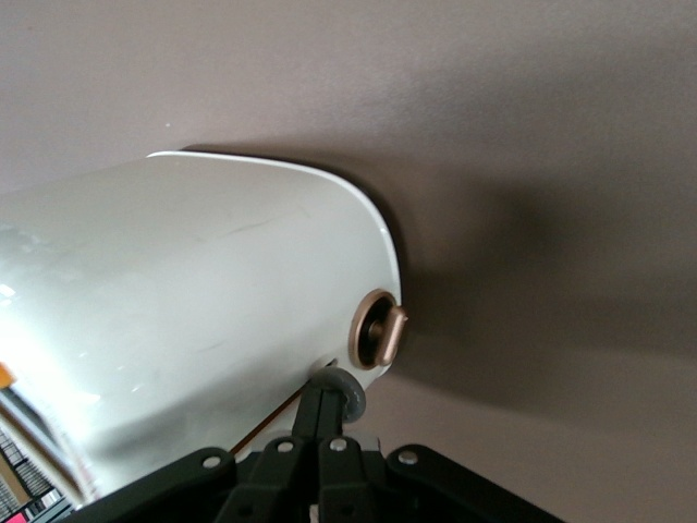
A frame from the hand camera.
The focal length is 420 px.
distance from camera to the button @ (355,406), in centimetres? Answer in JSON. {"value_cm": 15.6}
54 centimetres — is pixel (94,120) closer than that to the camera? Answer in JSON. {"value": true}
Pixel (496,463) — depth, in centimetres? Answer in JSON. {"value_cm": 24.9}
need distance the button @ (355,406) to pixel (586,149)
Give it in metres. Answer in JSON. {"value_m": 0.132}
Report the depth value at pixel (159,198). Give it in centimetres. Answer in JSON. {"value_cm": 17.9}
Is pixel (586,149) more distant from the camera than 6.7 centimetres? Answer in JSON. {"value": true}
